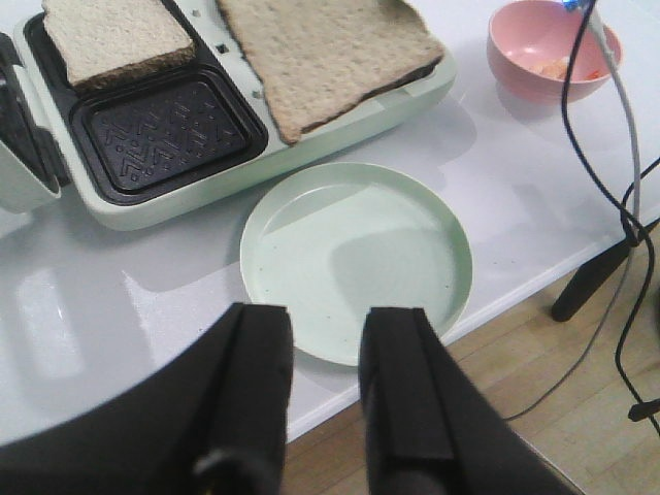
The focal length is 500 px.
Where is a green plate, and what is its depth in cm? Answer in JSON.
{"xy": [344, 239], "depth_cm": 42.3}
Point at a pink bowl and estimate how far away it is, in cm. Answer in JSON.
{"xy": [532, 33], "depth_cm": 56.1}
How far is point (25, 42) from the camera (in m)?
0.45
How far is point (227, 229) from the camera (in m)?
0.43
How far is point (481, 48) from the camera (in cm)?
58.4
